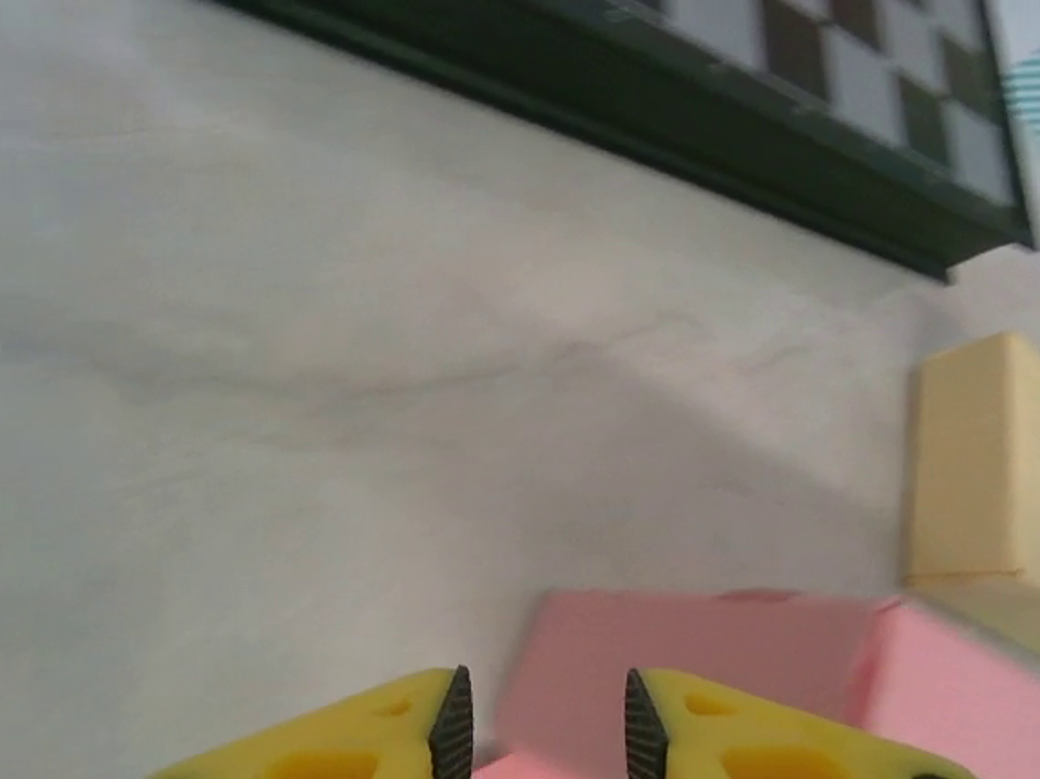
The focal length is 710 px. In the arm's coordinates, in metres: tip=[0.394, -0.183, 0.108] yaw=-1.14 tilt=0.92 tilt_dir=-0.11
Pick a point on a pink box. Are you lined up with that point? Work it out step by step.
Pink box: at (885, 669)
Where the gripper would land if lowered straight down: (330, 686)
Error right in the picture ≈ 0.054 m
Error up in the picture ≈ 0.004 m
Picture right, in the arm's axes = (cos(yaw), sin(yaw)) = (cos(-1.14), sin(-1.14)) = (0.418, -0.909)
Picture up, in the arm's axes = (-sin(yaw), cos(yaw)) = (0.909, 0.418)
Move = error right * picture right + error up * picture up = 0.054 * (0.418, -0.909) + 0.004 * (0.909, 0.418) = (0.026, -0.047) m
Target = tip + move = (0.394, -0.183) + (0.026, -0.047) = (0.420, -0.230) m
Distance to move = sqrt(0.026^2 + (-0.047)^2) = 0.054 m
Lined up (within 0.02 m)? 0.054 >= 0.02, so no
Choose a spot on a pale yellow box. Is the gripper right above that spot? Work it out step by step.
Pale yellow box: at (1020, 493)
Where the gripper would land if lowered straight down: (330, 686)
Error right in the picture ≈ 0.236 m
Error up in the picture ≈ 0.062 m
Picture right, in the arm's axes = (cos(yaw), sin(yaw)) = (cos(-1.14), sin(-1.14)) = (0.418, -0.909)
Picture up, in the arm's axes = (-sin(yaw), cos(yaw)) = (0.909, 0.418)
Move = error right * picture right + error up * picture up = 0.236 * (0.418, -0.909) + 0.062 * (0.909, 0.418) = (0.155, -0.189) m
Target = tip + move = (0.394, -0.183) + (0.155, -0.189) = (0.549, -0.372) m
Distance to move = sqrt(0.155^2 + (-0.189)^2) = 0.244 m
Lined up (within 0.02 m)? 0.244 >= 0.02, so no
